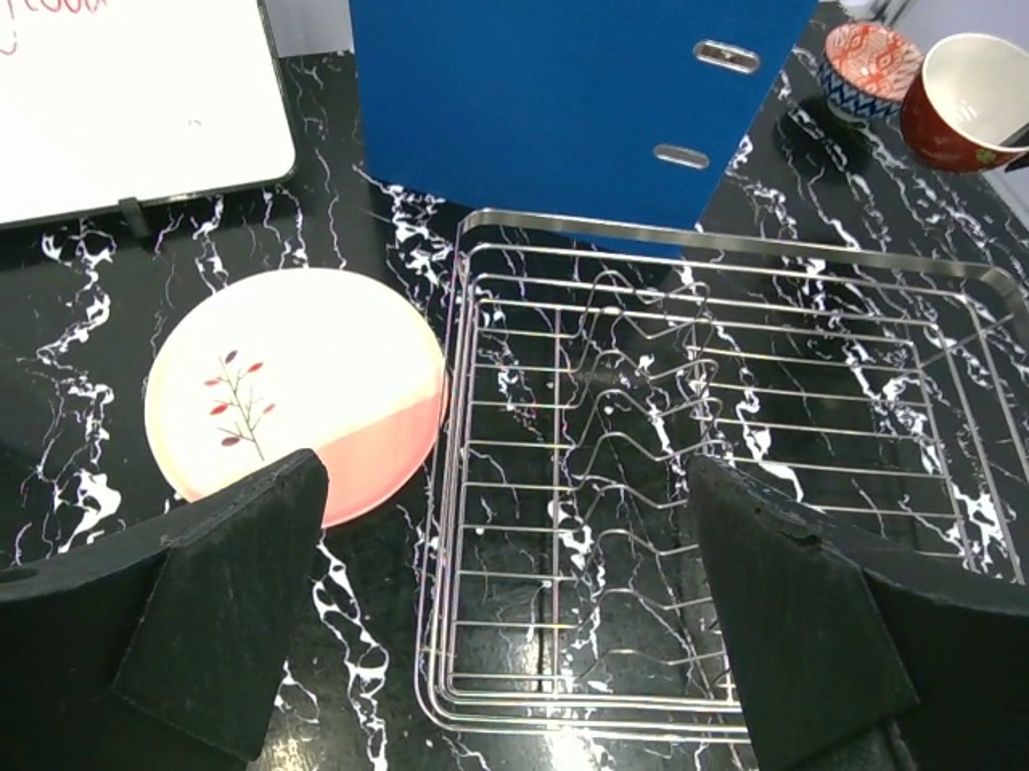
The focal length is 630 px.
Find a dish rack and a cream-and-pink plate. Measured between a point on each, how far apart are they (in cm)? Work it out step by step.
Dish rack: pixel (852, 376), depth ≈ 52.5 cm
Cream-and-pink plate: pixel (301, 357), depth ≈ 46.7 cm
Difference across the image ≈ 44.4 cm
Depth difference = 52.5 - 46.7 = 5.8 cm
Total distance = √(difference across the image² + depth difference²) = √(44.4² + 5.8²) = 44.8 cm
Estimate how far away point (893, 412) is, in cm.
51.5
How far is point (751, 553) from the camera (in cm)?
11.3
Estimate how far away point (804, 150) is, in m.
0.643
